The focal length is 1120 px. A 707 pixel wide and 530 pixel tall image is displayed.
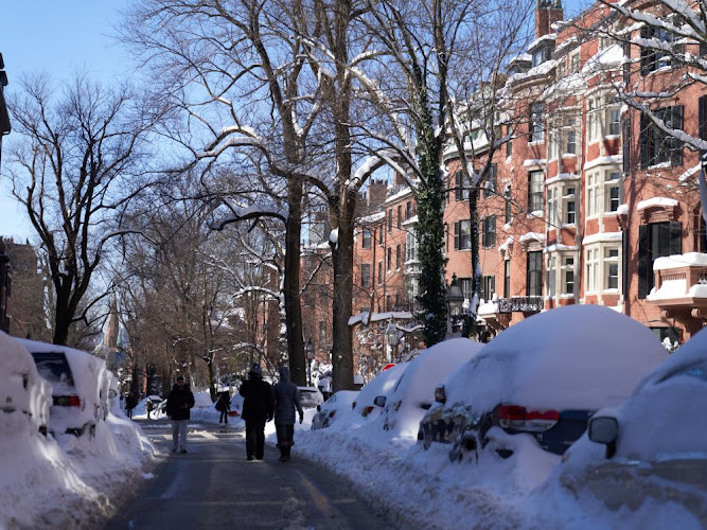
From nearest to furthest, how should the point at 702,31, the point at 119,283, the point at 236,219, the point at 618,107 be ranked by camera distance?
the point at 702,31 → the point at 236,219 → the point at 618,107 → the point at 119,283

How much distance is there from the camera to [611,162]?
149 feet

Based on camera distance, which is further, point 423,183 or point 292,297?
point 292,297

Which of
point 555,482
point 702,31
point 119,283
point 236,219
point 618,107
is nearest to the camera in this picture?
point 555,482

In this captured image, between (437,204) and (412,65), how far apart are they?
369cm

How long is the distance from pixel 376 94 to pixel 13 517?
72.0ft

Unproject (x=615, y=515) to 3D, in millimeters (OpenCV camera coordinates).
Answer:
(1392, 1333, 5968)

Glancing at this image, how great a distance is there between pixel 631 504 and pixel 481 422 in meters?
4.35

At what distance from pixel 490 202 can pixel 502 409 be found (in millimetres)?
53830

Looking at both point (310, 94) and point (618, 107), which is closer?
point (310, 94)

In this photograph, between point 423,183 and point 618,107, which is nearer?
point 423,183

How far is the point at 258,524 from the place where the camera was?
1075cm

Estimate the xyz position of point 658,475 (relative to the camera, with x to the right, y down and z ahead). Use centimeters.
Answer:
(150, 103, 551)

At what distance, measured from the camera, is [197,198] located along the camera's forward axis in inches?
1207

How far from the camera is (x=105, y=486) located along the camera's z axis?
12552 mm

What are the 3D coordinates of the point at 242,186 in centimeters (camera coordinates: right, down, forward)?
(-328, -233, 3289)

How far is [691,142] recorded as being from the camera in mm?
19469

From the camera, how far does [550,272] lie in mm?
50144

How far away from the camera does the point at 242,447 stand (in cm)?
2612

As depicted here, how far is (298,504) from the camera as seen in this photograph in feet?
41.2

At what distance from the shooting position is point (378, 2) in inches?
1142

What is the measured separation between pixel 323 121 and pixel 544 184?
24068 mm

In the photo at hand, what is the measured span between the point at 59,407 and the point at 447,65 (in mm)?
17527
